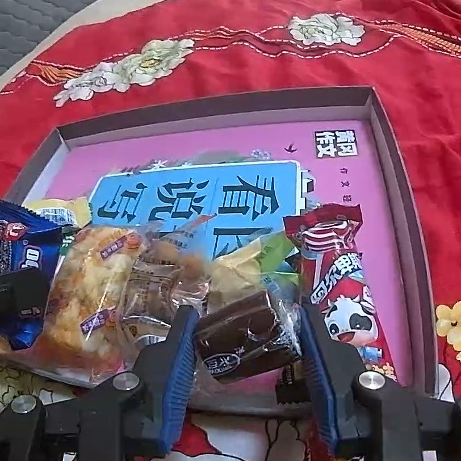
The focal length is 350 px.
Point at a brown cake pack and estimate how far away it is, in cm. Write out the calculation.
Pixel: (248, 336)
Edge pixels: (200, 358), (291, 321)
Apparent size = √((291 - 200)² + (358 - 321)²) = 98 px
Real size ≈ 3.2 cm
Distance from the camera = focal length × real size / apparent size = 350 × 3.2 / 98 = 11.4 cm
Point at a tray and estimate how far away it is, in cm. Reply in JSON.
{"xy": [395, 167], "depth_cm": 19.8}
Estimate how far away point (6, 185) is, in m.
0.292
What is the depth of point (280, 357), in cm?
10.6
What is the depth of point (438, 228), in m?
0.189
